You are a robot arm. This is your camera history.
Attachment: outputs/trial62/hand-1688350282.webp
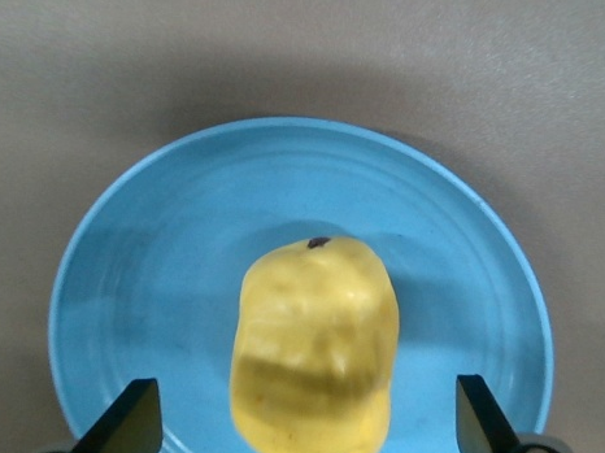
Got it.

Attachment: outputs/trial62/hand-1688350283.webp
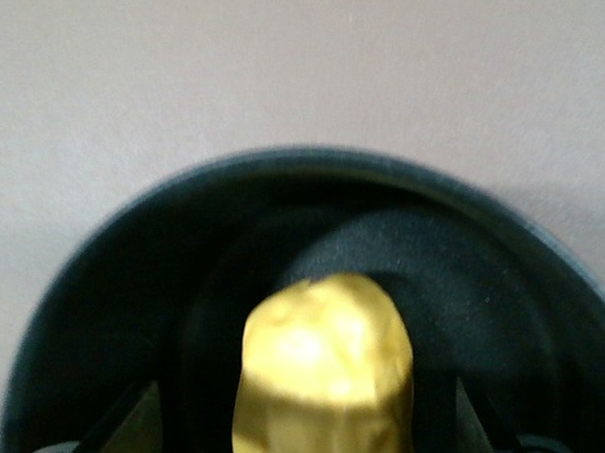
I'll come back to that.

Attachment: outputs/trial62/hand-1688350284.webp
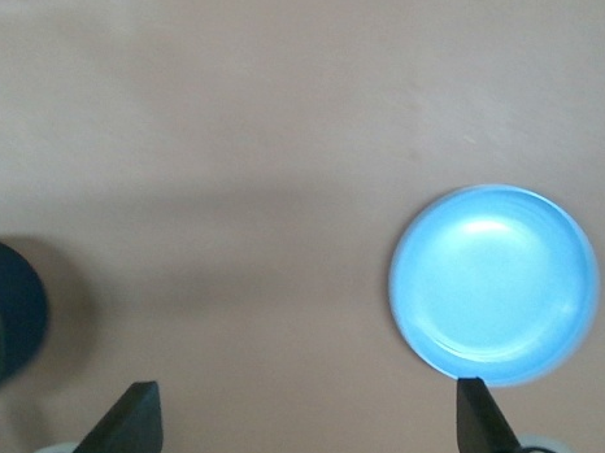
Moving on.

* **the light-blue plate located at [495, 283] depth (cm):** 49.0
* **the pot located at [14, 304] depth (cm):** 49.2
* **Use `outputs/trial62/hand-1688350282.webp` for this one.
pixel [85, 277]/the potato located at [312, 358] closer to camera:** potato located at [312, 358]
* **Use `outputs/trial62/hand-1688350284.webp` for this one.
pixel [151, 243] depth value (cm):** 52.3
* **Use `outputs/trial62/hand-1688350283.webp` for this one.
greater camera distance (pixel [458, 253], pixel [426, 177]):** pixel [458, 253]
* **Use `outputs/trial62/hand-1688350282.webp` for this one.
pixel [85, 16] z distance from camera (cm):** 19.8
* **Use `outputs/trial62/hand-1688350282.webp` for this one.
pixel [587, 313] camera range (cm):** 19.5
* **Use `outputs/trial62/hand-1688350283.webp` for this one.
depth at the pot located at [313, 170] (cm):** 15.4
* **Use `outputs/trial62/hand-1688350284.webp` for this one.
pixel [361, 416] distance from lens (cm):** 52.7
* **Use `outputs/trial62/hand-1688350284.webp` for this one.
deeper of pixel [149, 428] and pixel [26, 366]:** pixel [26, 366]
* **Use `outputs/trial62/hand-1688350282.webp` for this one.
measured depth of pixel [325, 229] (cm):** 19.9
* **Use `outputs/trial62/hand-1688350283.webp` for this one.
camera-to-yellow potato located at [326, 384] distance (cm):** 15.6
